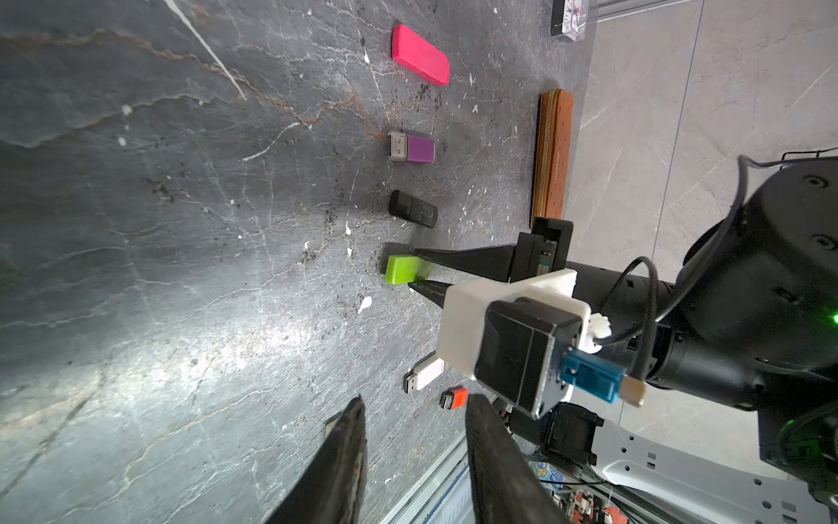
How far is the green drive beyond where the jaws currently end, along the gripper axis?

11.9 centimetres.

Sideways adjustment for the green drive?

Left by 1.1 centimetres.

